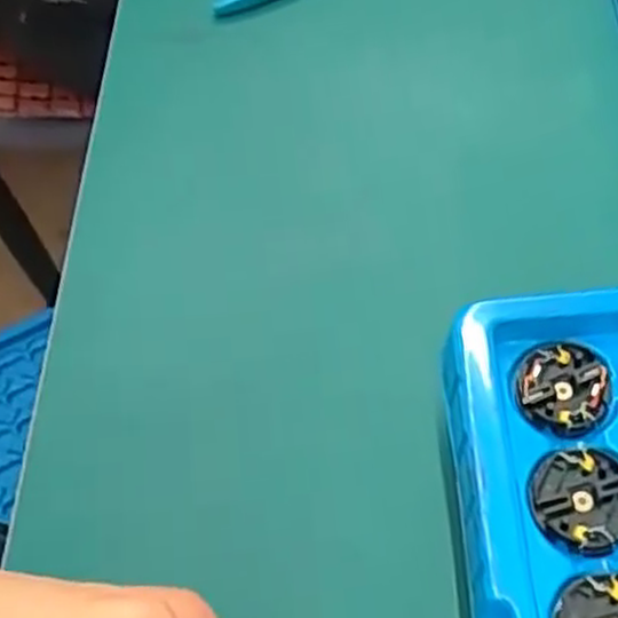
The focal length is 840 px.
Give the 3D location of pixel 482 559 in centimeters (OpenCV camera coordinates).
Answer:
(5.0, 7.0, 24.4)

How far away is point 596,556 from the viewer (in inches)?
9.95

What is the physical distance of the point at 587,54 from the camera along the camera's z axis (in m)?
0.574

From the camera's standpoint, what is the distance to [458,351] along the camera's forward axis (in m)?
0.278

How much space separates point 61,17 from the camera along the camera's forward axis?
754mm

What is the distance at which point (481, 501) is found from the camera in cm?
25.1

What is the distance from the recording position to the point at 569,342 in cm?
28.5

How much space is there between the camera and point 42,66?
0.820 m

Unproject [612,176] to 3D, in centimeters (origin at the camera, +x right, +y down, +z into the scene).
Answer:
(24.5, -10.7, 64.8)

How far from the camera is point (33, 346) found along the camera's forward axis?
0.971m

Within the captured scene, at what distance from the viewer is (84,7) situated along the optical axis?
736 mm
